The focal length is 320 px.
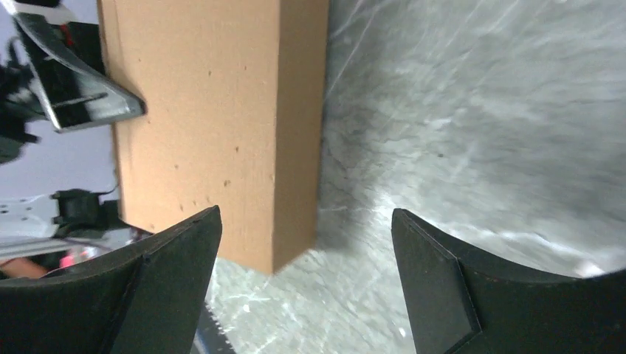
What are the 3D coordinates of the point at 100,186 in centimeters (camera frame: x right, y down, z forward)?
(-60.6, 3.2, 87.9)

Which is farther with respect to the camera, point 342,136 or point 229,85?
point 342,136

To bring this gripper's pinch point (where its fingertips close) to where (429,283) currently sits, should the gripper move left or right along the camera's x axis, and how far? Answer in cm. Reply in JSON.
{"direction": "right", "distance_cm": 4.0}

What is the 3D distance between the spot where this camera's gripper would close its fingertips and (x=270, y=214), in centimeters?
9.1

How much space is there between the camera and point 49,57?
0.923ft

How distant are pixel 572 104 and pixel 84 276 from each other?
20.4cm

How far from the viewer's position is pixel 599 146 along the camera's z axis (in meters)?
0.148

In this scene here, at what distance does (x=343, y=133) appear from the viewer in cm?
26.2

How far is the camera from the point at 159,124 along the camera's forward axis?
0.283 m

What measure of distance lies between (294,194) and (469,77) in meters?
0.146

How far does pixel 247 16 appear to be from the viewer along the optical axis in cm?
21.8

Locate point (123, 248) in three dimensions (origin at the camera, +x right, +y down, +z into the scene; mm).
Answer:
(-58, 22, 94)

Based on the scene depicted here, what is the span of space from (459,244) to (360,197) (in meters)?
0.156

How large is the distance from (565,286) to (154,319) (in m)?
0.095

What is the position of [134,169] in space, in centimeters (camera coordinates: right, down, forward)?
(-18.1, -0.5, 31.3)

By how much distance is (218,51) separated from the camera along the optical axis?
236 mm

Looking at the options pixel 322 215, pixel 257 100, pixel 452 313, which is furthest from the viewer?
pixel 322 215

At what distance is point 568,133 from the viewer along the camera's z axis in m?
0.157

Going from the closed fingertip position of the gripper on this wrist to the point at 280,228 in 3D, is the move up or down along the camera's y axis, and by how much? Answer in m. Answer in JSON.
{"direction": "down", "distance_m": 0.021}

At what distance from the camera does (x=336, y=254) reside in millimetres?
272

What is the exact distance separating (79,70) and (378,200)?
0.282 metres

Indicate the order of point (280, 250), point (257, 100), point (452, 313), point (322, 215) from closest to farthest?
point (452, 313), point (257, 100), point (280, 250), point (322, 215)

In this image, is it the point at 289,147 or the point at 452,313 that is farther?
the point at 289,147

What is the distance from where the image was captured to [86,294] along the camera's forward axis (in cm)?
6.3

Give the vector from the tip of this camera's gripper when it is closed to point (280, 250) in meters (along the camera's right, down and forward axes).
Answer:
(-0.024, 0.039, 0.098)

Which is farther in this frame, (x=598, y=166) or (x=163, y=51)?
(x=163, y=51)

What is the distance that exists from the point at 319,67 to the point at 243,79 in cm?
6.4
